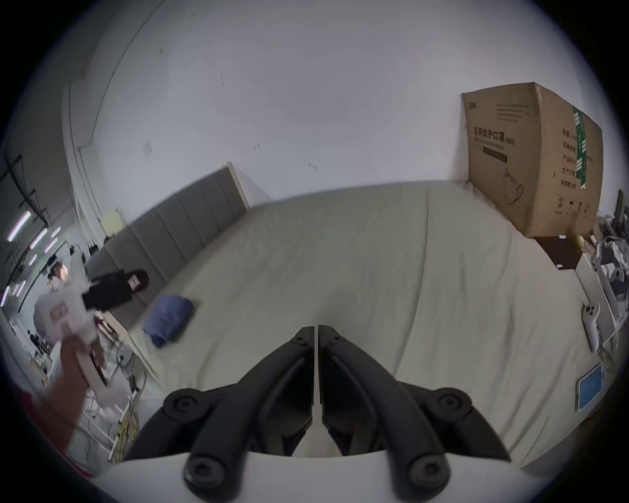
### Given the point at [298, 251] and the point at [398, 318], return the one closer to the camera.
the point at [398, 318]

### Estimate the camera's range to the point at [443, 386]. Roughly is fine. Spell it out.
nineteen centimetres

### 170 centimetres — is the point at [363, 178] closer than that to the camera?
yep

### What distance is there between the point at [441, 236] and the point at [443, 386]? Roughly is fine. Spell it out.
forty-three centimetres

